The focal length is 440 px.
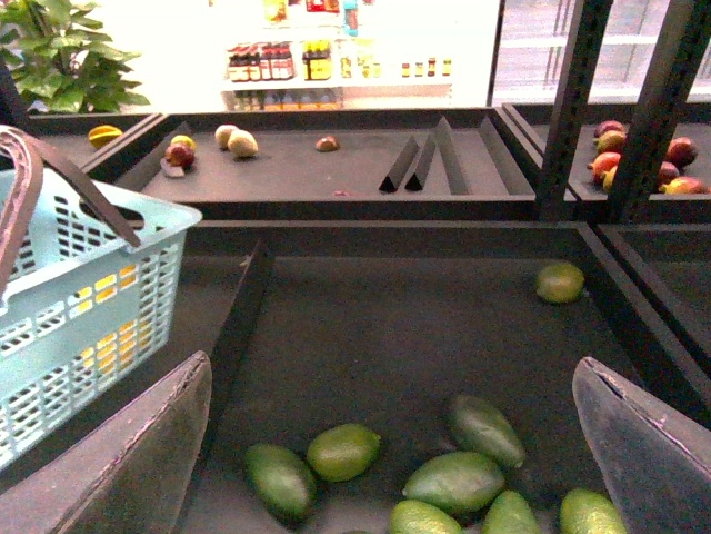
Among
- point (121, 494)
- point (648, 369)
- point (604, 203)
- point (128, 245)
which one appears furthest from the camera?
point (604, 203)

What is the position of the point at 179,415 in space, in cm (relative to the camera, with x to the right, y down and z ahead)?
(-3.3, 2.7, 8.2)

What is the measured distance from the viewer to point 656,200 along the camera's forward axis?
0.84m

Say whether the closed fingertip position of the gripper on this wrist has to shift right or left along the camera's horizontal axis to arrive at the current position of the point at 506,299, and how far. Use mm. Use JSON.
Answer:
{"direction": "right", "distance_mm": 255}

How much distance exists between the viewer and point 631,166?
786mm

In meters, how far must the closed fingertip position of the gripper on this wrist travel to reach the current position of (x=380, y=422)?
0.50

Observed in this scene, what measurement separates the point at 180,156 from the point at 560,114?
96.1 centimetres

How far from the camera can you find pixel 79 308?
16.45 inches

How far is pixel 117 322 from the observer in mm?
450

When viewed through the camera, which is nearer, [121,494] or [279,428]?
[121,494]

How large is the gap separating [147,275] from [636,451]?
0.48 metres

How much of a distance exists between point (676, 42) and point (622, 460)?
809 millimetres

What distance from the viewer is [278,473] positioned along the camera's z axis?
0.46 m

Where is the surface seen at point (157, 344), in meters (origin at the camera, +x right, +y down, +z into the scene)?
(-0.249, 0.090, 0.552)

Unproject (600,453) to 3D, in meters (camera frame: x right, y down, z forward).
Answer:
(0.050, 0.037, 0.089)

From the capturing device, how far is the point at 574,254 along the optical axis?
0.83 meters

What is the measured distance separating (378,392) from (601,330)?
381 mm

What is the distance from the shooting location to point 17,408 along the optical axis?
1.307ft

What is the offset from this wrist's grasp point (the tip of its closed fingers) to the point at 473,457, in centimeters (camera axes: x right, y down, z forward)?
(11.8, 17.4, 36.8)

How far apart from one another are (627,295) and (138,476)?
74.8 cm

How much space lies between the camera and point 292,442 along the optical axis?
1.791 feet

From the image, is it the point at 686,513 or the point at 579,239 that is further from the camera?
the point at 579,239

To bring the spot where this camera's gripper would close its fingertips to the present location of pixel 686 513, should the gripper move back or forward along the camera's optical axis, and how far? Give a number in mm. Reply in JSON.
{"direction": "back", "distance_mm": 30}

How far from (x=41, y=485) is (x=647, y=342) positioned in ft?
2.34

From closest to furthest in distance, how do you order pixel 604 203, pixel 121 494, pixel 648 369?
pixel 121 494 → pixel 648 369 → pixel 604 203

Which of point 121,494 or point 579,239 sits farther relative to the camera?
point 579,239

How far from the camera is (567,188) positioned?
90.4cm
